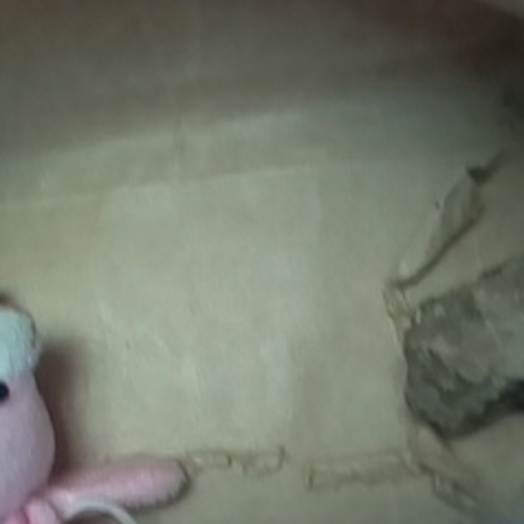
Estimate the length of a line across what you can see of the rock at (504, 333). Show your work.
Real size ≈ 2.6 cm
Edges: (496, 268), (514, 410)
Size in the image = sqrt((514 - 496)^2 + (410 - 268)^2) = 143 px
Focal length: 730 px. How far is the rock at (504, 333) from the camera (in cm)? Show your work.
Depth = focal length * real size / size in the image = 730 * 2.6 / 143 = 13.3 cm
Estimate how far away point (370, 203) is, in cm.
15.3
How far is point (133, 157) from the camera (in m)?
0.16
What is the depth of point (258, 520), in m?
0.15
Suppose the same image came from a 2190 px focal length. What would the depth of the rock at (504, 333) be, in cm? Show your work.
Depth = focal length * real size / size in the image = 2190 * 2.6 / 143 = 39.8 cm
